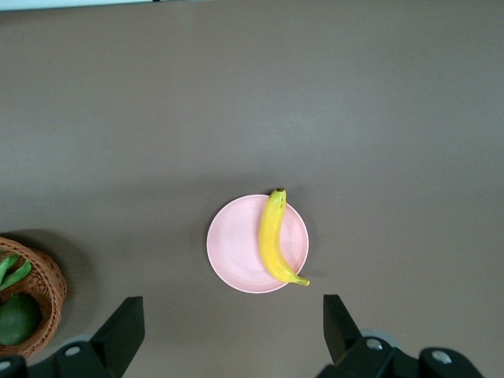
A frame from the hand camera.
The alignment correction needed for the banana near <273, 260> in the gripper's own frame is 5.3 centimeters to the right and 12.4 centimeters down.
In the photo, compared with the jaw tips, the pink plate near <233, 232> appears higher.
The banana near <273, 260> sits 58.9 centimeters from the camera.
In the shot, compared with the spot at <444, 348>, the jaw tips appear higher.
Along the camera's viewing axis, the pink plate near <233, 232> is 60.3 centimeters out.
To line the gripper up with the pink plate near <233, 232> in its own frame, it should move 2.6 centimeters to the left and 7.5 centimeters down.
